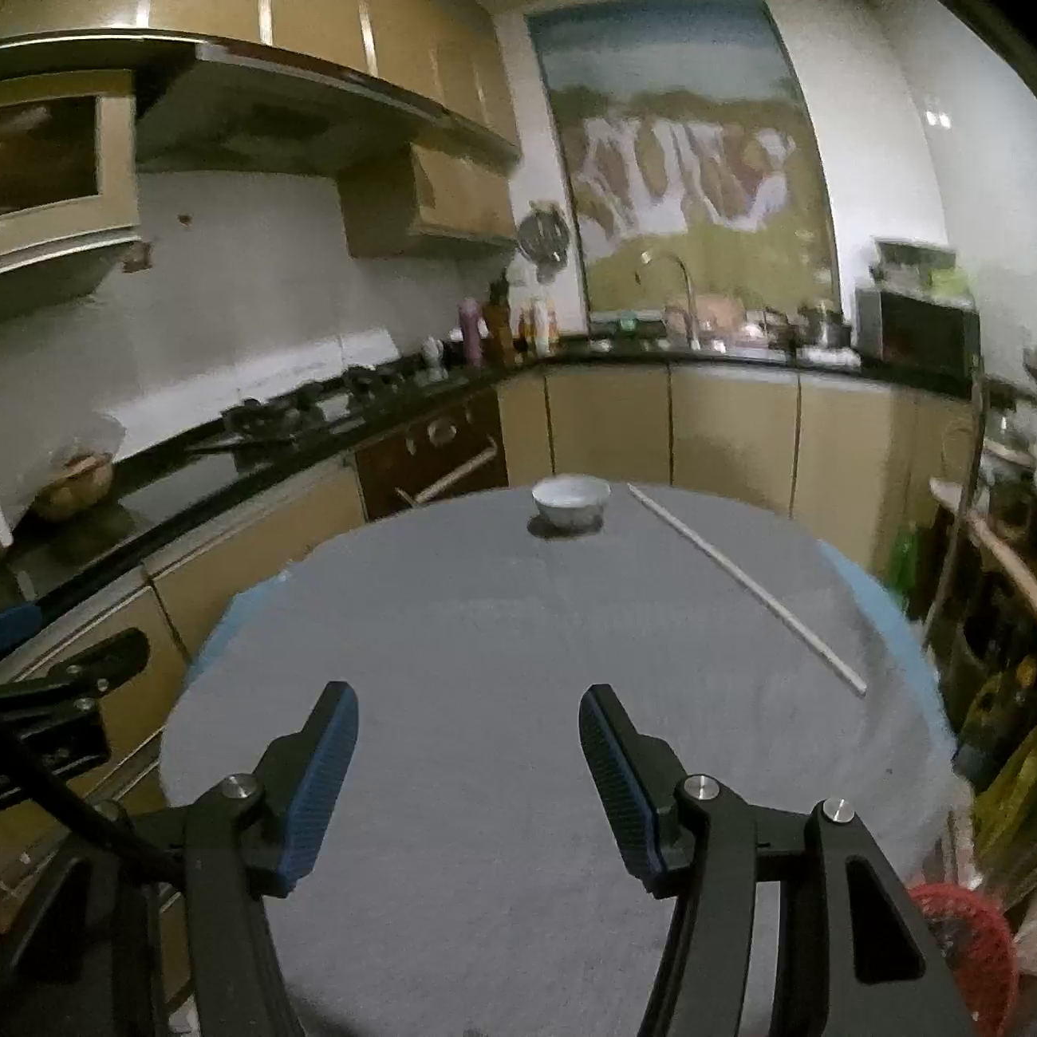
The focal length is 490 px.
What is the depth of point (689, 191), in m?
1.44
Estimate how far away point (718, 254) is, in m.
1.52
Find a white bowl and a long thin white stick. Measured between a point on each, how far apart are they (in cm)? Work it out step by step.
White bowl: pixel (569, 501), depth: about 75.5 cm
Long thin white stick: pixel (755, 589), depth: about 51.4 cm
Difference across the image: about 22.2 cm
Depth difference = 75.5 - 51.4 = 24.1 cm
Distance = sqrt(difference across the image^2 + depth difference^2) = sqrt(22.2^2 + 24.1^2) = 32.8 cm
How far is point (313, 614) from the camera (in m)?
0.62
